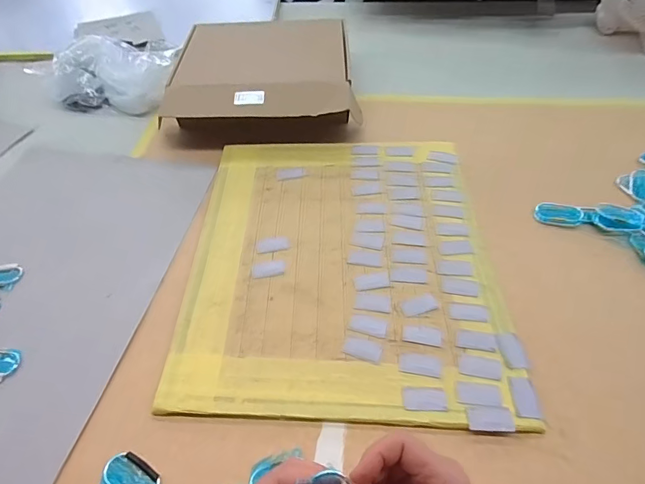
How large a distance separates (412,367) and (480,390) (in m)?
0.069

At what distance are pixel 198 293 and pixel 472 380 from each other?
1.092 ft

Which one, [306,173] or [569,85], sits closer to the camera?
[306,173]

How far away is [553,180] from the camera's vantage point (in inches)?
26.37

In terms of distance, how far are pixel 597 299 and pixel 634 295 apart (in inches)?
1.58

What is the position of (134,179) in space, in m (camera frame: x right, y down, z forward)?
(-0.317, -0.104, 0.668)

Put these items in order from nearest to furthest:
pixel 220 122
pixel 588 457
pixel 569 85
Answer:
pixel 588 457
pixel 220 122
pixel 569 85

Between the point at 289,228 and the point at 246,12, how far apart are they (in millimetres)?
839

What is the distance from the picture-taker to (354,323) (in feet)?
1.552

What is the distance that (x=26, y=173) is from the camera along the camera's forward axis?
2.195ft

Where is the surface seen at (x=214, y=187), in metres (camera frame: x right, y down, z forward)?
(-0.172, -0.086, 0.637)

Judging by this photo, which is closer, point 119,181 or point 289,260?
point 289,260

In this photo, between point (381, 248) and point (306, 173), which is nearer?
point (381, 248)

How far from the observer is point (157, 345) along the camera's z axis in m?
0.452

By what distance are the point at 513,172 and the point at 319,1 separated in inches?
30.03

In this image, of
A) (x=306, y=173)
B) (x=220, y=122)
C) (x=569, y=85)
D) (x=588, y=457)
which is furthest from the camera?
(x=569, y=85)

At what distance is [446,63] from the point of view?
3.181ft

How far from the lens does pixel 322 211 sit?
0.601m

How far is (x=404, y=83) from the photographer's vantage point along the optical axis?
998 millimetres

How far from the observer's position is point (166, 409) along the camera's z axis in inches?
15.74

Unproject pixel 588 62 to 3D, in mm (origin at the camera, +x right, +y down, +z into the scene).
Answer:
(580, -390, 930)

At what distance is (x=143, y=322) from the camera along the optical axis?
47.7 cm

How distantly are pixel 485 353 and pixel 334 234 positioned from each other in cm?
24.2
